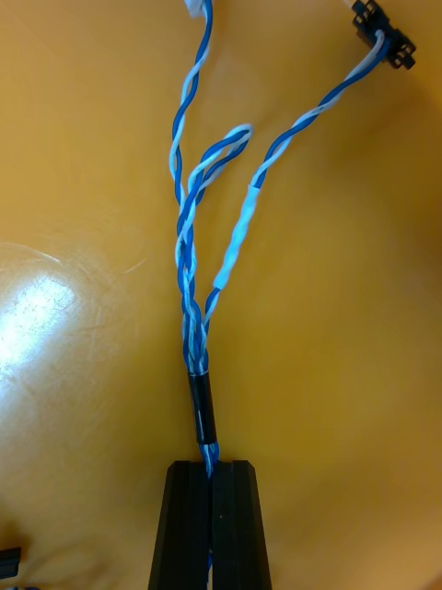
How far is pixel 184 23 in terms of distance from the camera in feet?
0.258

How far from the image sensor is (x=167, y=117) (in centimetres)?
8.2

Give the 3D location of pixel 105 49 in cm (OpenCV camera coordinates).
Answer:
(-2.4, -5.4, 7.9)

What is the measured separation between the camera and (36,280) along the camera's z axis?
3.47 inches

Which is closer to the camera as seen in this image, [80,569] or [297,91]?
[297,91]

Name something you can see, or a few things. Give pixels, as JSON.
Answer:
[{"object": "blue-white cable", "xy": [189, 277]}]

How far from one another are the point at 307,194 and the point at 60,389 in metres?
0.079

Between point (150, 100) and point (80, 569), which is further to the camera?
point (80, 569)

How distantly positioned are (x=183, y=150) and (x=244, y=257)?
29mm

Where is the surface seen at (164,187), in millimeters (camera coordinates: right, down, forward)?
(-11, -25, 85)

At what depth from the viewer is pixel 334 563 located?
0.105m

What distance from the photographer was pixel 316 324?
0.092m

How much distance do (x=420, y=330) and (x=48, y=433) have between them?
0.101 meters

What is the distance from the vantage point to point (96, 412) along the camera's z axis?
0.095 meters

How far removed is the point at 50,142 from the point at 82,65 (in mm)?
18

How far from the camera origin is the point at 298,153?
0.085 m

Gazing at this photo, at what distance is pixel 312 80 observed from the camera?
0.080 metres
